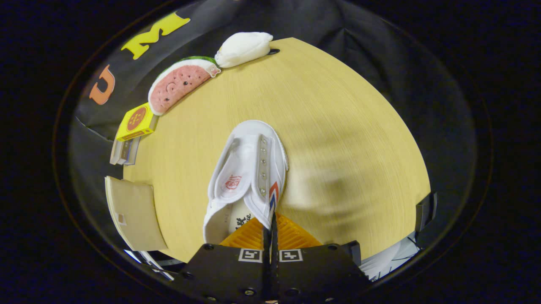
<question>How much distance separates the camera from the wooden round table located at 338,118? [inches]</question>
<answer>I'd say 8.3 in.</answer>
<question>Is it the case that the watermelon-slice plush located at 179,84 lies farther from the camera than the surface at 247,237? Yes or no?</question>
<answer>Yes.</answer>
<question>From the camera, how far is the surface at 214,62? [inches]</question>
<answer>Around 12.3 in.</answer>
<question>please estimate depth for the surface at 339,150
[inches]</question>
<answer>I'd say 7.7 in.</answer>
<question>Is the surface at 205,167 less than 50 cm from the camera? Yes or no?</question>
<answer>Yes.</answer>
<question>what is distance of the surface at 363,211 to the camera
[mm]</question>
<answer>The camera is 155 mm from the surface at 363,211.</answer>
